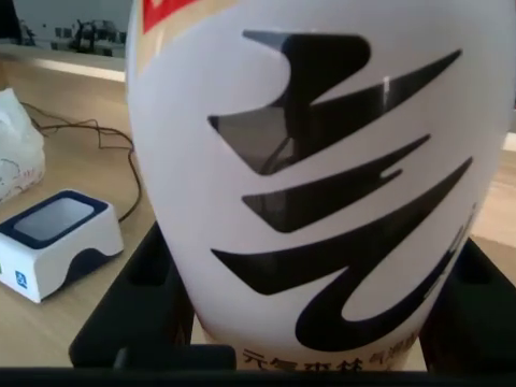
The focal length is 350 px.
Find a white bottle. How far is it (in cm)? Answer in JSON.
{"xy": [320, 106], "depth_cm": 5.0}
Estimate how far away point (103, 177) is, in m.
0.627
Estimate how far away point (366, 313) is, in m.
0.069
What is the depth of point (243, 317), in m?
0.073
